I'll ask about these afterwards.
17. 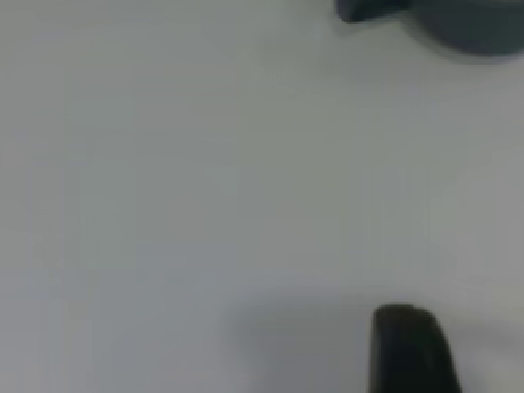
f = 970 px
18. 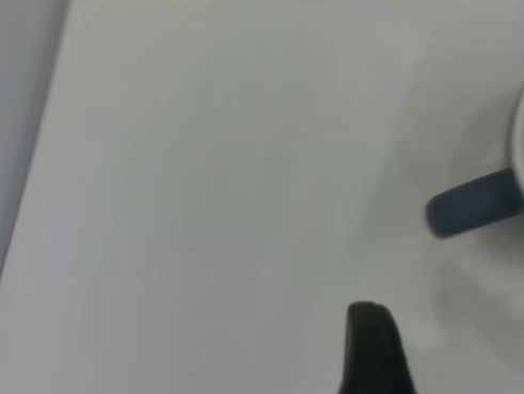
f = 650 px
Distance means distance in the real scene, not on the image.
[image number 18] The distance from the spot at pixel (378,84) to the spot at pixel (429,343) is 5 inches.
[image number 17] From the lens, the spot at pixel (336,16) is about 20 inches away.
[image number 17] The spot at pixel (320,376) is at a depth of 19 inches.
